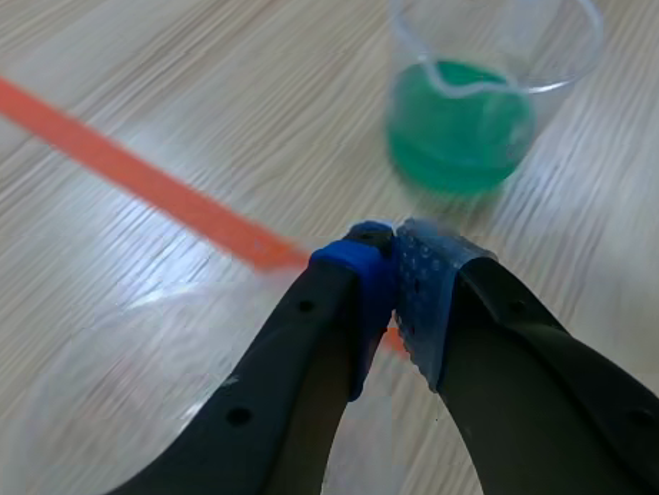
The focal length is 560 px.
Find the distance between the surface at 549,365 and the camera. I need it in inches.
3.0 inches.
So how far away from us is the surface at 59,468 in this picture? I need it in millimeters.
219 millimeters.
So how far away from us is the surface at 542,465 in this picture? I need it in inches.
3.1 inches.
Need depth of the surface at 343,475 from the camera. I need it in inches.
8.7 inches.
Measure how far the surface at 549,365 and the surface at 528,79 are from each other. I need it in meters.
0.247 meters.
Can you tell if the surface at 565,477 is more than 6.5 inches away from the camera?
No.
